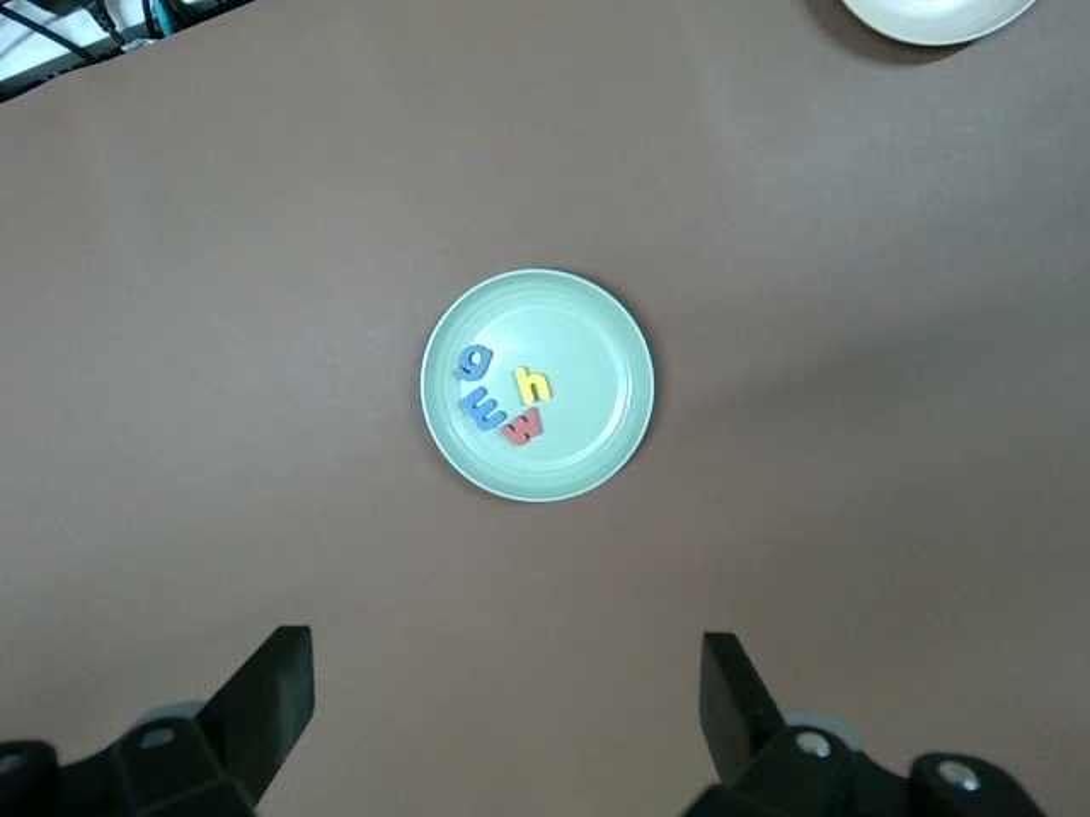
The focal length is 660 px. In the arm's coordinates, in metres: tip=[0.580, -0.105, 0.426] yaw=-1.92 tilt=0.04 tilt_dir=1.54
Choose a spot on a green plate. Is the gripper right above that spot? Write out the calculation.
Green plate: pixel (550, 324)
Spot straight below the gripper: (557, 437)
Error right in the picture ≈ -0.004 m
Error up in the picture ≈ 0.101 m
Picture right, in the arm's axes = (cos(yaw), sin(yaw)) = (cos(-1.92), sin(-1.92)) = (-0.342, -0.940)
Picture up, in the arm's axes = (-sin(yaw), cos(yaw)) = (0.940, -0.342)
Move = error right × picture right + error up × picture up = -0.004 × (-0.342, -0.940) + 0.101 × (0.940, -0.342) = (0.096, -0.031) m
Target = tip + move = (0.580, -0.105) + (0.096, -0.031) = (0.676, -0.136) m
Length of the move = √(0.096² + (-0.031)²) = 0.101 m
Lined up (within 0.02 m)? 0.101 ≥ 0.02, so no
